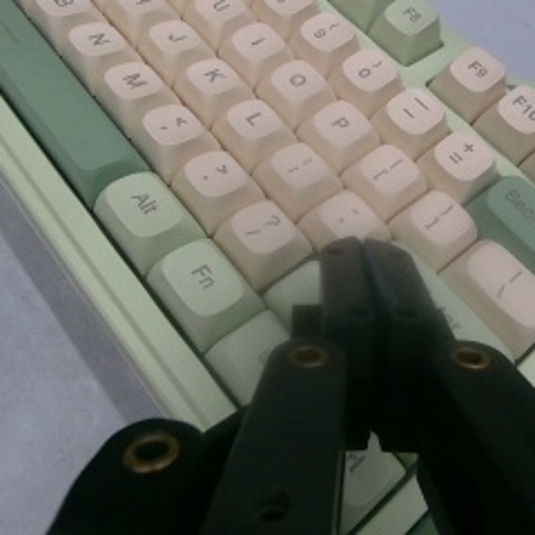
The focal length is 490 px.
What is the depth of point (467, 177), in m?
0.128
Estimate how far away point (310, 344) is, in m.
0.073
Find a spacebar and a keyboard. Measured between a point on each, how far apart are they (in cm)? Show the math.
Spacebar: at (90, 150), depth ≈ 11.8 cm
Keyboard: at (210, 134), depth ≈ 12.8 cm
Difference in the image plane ≈ 2.8 cm
Depth difference = 12.8 − 11.8 = 1.0 cm
Straight-line distance = √(difference in the image plane² + depth difference²) = √(2.8² + 1.0²) = 3.0 cm
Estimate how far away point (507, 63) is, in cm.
21.4
